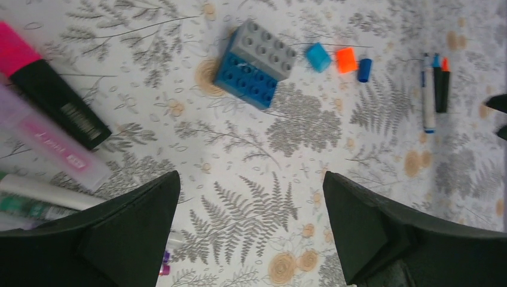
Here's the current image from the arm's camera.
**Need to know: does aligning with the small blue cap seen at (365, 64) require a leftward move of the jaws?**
no

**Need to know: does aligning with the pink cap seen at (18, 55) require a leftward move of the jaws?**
yes

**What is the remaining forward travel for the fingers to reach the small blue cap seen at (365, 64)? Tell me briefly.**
Around 24.1 centimetres to go.

